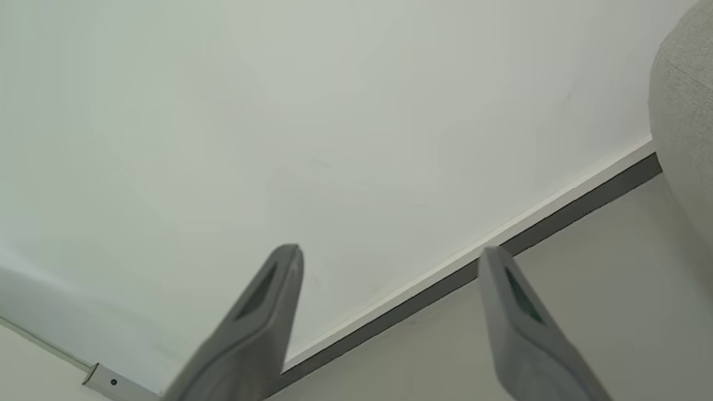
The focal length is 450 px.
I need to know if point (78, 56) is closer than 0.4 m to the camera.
No.
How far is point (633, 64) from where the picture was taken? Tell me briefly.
The camera is 0.619 m from point (633, 64).
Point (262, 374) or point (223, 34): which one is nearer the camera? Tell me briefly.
It looks like point (262, 374) is nearer.
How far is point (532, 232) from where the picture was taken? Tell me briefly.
Point (532, 232) sits about 0.781 m away.
